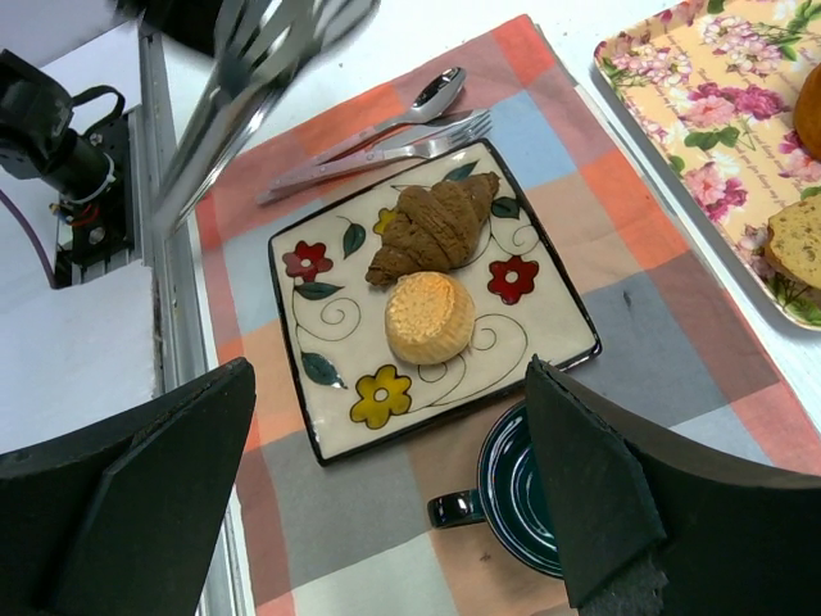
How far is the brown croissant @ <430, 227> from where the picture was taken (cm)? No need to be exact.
36 cm
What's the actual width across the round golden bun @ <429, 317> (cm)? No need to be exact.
6 cm
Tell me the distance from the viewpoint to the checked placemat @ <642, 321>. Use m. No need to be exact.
0.34 m
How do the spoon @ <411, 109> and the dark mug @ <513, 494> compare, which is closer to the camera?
the dark mug
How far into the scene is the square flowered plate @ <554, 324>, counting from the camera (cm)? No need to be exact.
34 cm
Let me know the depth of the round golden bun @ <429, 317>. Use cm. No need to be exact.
34 cm
